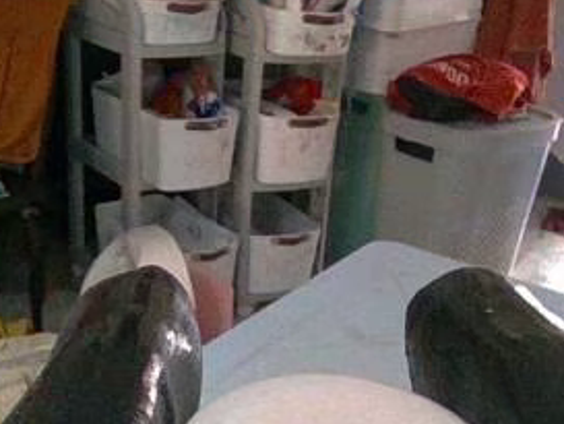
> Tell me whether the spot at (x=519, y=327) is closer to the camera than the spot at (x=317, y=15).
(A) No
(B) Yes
B
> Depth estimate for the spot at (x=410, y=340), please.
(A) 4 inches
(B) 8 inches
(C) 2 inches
A
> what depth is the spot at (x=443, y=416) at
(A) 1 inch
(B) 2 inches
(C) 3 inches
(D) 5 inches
C
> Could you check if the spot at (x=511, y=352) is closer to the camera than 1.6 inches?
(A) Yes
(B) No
B
